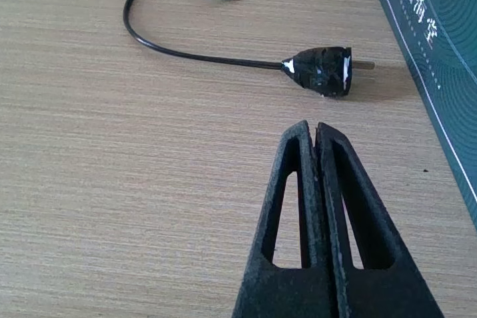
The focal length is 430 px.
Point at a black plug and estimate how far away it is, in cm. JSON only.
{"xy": [318, 67], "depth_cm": 25.8}
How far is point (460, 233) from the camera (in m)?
0.224
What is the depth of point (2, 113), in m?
0.263
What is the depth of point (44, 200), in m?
0.234
